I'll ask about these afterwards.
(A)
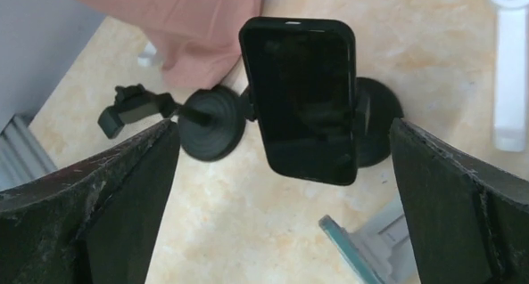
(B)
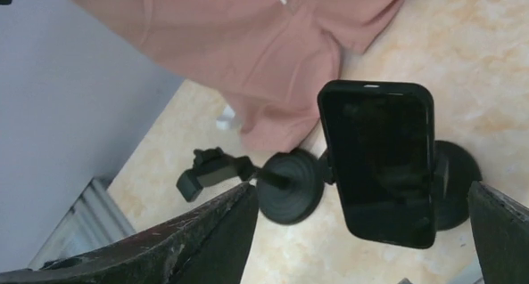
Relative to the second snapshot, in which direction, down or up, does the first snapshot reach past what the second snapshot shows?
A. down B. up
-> A
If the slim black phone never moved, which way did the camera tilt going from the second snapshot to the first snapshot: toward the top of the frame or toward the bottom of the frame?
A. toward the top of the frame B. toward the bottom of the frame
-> B
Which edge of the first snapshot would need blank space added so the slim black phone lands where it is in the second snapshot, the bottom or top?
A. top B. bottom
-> A
